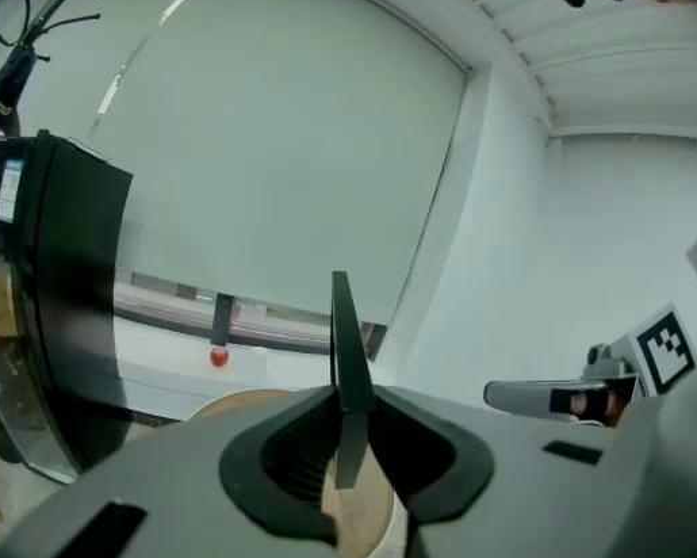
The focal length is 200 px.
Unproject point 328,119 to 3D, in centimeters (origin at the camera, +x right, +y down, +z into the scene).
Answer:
(-9.3, -71.6, 79.3)

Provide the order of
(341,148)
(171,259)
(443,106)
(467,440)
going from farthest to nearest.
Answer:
(443,106)
(341,148)
(171,259)
(467,440)

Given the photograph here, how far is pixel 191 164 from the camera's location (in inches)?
25.26

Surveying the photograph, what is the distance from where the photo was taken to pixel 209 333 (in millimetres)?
885

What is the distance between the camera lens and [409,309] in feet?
3.635

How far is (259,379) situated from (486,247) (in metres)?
1.378

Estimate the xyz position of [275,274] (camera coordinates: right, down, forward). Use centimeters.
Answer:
(-31.9, -2.2, 86.8)

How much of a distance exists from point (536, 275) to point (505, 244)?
53.3 centimetres

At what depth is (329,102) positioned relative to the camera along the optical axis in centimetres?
77.2

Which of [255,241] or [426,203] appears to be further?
[426,203]

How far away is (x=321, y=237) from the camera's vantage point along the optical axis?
2.994ft

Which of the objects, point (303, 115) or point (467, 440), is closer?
point (467, 440)

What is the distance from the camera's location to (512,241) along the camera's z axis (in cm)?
118.3

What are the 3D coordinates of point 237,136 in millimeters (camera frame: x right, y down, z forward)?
(-447, -581, 681)

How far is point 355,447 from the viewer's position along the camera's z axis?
9.5 cm

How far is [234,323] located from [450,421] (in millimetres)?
1191

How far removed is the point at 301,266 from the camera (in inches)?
35.58

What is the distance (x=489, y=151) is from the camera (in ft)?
3.055

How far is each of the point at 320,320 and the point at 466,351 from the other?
3.339 feet

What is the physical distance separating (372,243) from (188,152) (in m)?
0.910

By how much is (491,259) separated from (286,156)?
126.4 centimetres

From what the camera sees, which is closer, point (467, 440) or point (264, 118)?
point (467, 440)

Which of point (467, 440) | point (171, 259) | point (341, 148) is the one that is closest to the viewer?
point (467, 440)
